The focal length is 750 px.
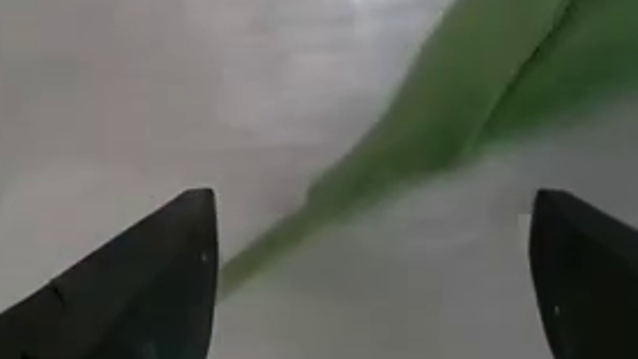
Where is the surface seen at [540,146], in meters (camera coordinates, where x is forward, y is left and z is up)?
(0.134, -0.040, 0.006)

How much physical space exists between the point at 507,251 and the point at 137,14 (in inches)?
3.46

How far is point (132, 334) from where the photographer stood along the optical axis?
69 millimetres

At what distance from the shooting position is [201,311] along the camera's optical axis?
0.10 m

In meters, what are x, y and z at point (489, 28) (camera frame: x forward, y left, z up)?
(0.132, -0.031, 0.027)

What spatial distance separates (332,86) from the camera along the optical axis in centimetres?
14.3

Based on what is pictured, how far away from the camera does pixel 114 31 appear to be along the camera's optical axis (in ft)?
0.51

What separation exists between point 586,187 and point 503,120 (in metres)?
0.02

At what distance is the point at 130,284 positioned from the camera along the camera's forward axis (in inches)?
2.93

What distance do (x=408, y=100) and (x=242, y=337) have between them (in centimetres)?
6.0

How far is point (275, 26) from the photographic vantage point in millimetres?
144

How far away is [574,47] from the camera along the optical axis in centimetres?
13.0

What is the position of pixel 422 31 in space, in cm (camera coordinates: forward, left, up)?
(13.6, -1.9, 2.8)

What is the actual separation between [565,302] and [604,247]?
1.2 centimetres

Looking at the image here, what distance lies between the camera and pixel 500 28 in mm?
132

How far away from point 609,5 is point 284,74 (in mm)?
61

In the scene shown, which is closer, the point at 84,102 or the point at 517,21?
the point at 517,21

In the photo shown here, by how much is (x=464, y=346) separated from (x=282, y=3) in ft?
0.24

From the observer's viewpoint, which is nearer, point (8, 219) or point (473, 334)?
point (473, 334)

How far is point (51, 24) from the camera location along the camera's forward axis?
0.16 meters

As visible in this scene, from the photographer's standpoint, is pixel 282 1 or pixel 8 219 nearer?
pixel 282 1
